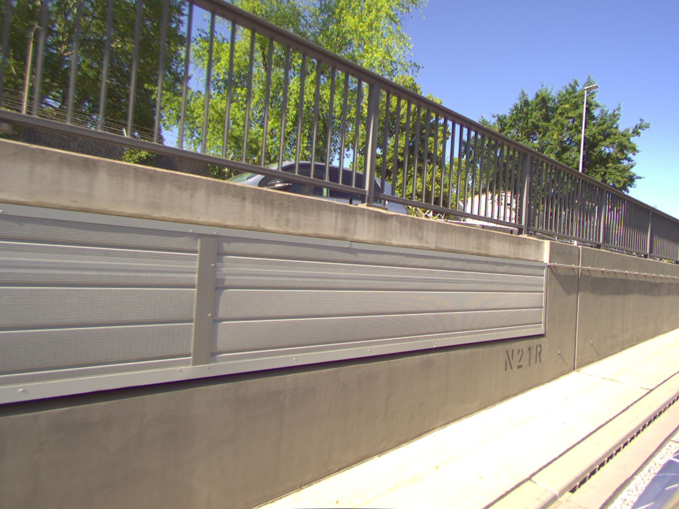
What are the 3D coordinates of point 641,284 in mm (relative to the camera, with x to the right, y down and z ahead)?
(4925, 475, 6803)

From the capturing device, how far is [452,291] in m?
3.55

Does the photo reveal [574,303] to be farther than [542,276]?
Yes

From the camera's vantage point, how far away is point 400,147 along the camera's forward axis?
337 cm

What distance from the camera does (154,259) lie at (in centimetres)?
203

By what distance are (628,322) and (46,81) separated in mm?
7519

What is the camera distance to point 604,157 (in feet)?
112

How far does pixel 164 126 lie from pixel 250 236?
710 millimetres

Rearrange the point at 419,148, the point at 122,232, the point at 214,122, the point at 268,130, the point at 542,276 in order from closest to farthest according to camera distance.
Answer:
the point at 122,232
the point at 214,122
the point at 268,130
the point at 419,148
the point at 542,276

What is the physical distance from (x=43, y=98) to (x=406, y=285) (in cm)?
240

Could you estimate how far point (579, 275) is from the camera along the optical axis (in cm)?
521

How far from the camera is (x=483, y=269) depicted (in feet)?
12.6

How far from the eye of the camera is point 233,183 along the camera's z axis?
2329 millimetres

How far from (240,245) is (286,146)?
2.53 ft

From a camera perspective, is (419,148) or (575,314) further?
(575,314)

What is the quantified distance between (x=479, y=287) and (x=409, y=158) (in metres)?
1.31

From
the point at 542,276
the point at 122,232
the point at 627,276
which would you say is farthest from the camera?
the point at 627,276

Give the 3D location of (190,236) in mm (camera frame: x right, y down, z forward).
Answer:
(-752, -90, 2138)

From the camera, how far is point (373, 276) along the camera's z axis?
2.96 m

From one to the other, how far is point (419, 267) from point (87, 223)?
225 cm

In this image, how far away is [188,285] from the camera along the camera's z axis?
2.13m

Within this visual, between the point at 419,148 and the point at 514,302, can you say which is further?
the point at 514,302

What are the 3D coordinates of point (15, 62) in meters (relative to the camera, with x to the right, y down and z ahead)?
(-1.39, -0.79, 1.81)
